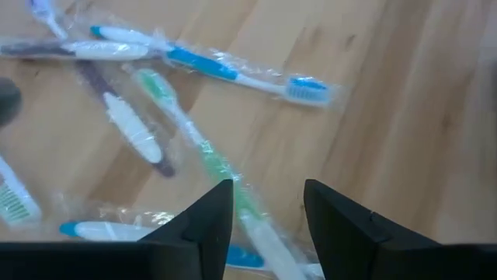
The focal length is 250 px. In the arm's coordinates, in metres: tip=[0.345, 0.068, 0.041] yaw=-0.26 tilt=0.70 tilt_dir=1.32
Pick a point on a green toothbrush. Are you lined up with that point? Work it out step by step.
Green toothbrush: pixel (198, 144)
Going straight down, the gripper lands at: (267, 200)
Offset right in the picture ≈ -0.045 m
Offset up in the picture ≈ 0.036 m
Picture right, in the arm's axes = (cos(yaw), sin(yaw)) = (cos(-0.26), sin(-0.26)) = (0.966, -0.257)
Picture up, in the arm's axes = (-sin(yaw), cos(yaw)) = (0.257, 0.966)
Move = offset right × picture right + offset up × picture up = -0.045 × (0.966, -0.257) + 0.036 × (0.257, 0.966) = (-0.034, 0.046) m
Target = tip + move = (0.345, 0.068) + (-0.034, 0.046) = (0.311, 0.114) m
Distance to move = √((-0.034)² + 0.046²) = 0.057 m
Lined up (within 0.02 m)? 0.057 ≥ 0.02, so no
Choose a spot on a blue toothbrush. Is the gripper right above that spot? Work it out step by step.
Blue toothbrush: pixel (226, 71)
Going straight down, the gripper lands at: (267, 200)
Offset right in the picture ≈ -0.028 m
Offset up in the picture ≈ 0.090 m
Picture right, in the arm's axes = (cos(yaw), sin(yaw)) = (cos(-0.26), sin(-0.26)) = (0.966, -0.257)
Picture up, in the arm's axes = (-sin(yaw), cos(yaw)) = (0.257, 0.966)
Move = offset right × picture right + offset up × picture up = -0.028 × (0.966, -0.257) + 0.090 × (0.257, 0.966) = (-0.004, 0.094) m
Target = tip + move = (0.345, 0.068) + (-0.004, 0.094) = (0.341, 0.162) m
Distance to move = √((-0.004)² + 0.094²) = 0.094 m
Lined up (within 0.02 m)? 0.094 ≥ 0.02, so no
